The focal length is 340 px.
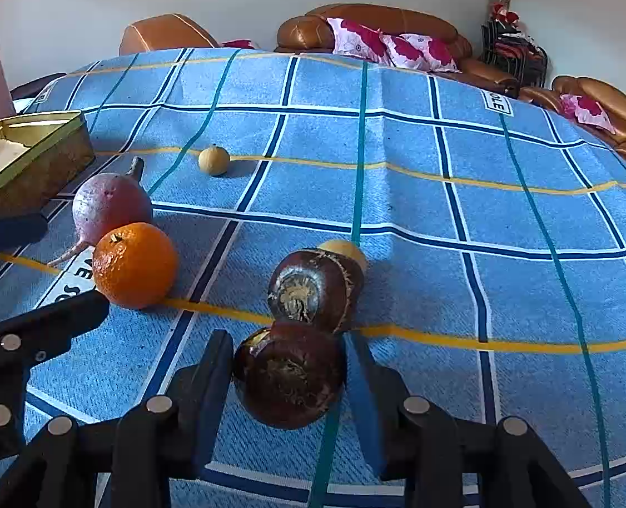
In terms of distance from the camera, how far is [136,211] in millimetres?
171

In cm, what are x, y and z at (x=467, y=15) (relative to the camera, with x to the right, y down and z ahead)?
(180.2, -264.1, 283.8)

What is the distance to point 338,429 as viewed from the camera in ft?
0.407

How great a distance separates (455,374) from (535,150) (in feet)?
0.880

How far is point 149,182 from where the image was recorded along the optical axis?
0.807 ft

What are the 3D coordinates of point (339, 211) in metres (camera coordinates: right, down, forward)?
(0.018, -0.028, 0.230)

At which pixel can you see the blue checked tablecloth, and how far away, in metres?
[475,180], 0.265 metres

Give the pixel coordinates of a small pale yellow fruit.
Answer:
(344,252)

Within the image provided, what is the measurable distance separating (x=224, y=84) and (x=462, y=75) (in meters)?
2.822

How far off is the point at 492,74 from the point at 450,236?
3301mm

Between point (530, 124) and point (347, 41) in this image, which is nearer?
point (530, 124)

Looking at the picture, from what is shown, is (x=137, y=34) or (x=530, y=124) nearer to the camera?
(x=530, y=124)

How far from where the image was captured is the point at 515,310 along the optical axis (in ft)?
0.572

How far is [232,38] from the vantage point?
7.054 ft

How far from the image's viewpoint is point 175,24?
1079 millimetres

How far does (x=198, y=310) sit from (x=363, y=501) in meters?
0.118

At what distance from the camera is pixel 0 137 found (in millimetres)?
278

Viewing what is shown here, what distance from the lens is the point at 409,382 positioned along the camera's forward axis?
0.461 feet

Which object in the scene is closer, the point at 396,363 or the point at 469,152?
the point at 396,363
